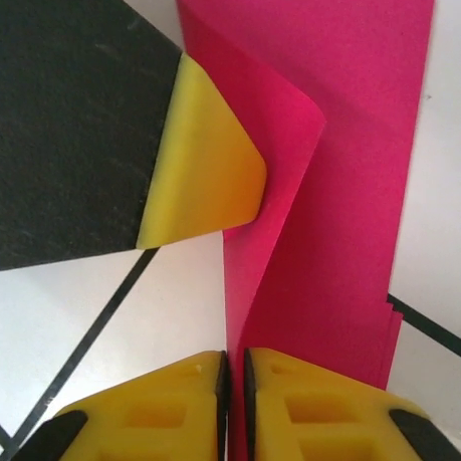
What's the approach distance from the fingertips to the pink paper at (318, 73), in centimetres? Roughly 6.4 centimetres
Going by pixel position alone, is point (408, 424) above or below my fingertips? Below
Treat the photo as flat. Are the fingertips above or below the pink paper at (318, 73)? Below
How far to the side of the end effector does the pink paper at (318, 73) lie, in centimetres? Right: 2.6 centimetres
